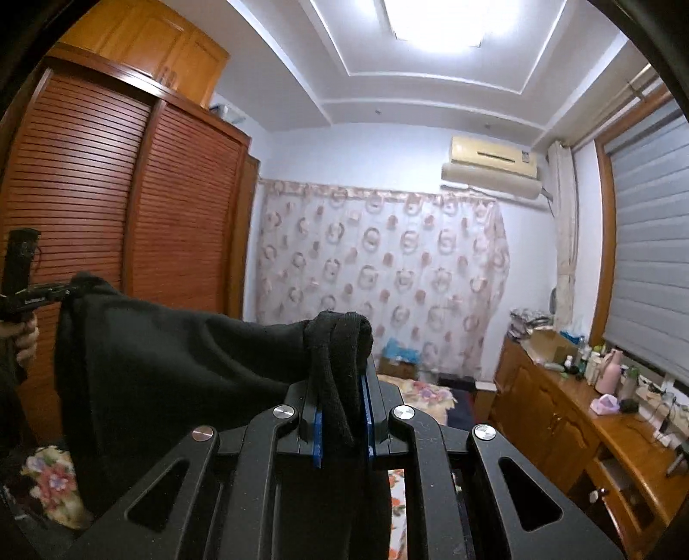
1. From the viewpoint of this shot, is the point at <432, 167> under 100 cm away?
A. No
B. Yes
A. No
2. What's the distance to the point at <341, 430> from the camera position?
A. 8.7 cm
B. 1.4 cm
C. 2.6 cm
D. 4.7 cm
A. 8.7 cm
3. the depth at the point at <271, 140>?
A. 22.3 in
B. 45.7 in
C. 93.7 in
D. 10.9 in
C. 93.7 in
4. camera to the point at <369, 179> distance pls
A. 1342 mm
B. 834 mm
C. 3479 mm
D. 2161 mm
D. 2161 mm
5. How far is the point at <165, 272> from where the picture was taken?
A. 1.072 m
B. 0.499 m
A. 1.072 m
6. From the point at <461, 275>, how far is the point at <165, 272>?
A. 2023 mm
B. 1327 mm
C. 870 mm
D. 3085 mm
A. 2023 mm
